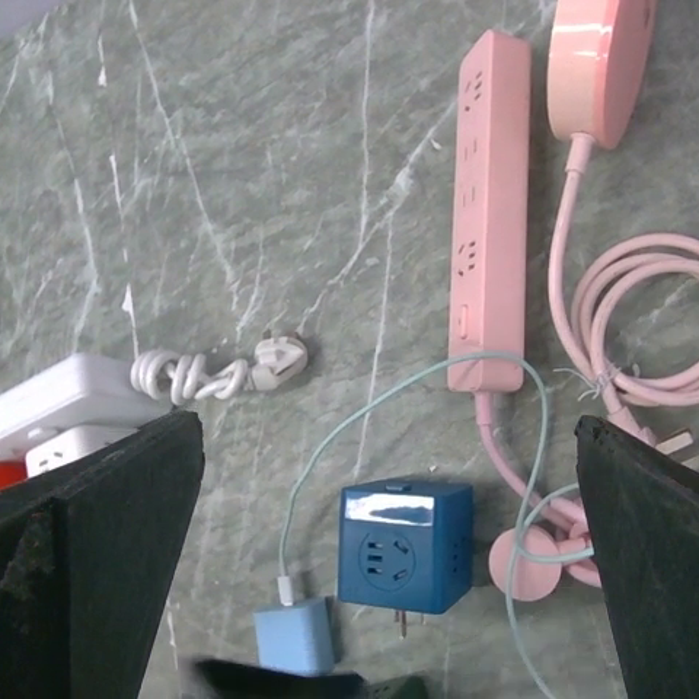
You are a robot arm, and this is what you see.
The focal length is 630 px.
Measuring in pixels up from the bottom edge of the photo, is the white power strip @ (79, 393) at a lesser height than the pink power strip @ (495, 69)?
yes
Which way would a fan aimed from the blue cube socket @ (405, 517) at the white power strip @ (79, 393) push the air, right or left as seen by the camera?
left
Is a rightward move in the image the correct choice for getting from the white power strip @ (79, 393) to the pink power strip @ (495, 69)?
yes
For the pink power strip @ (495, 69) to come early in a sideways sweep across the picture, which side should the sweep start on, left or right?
right
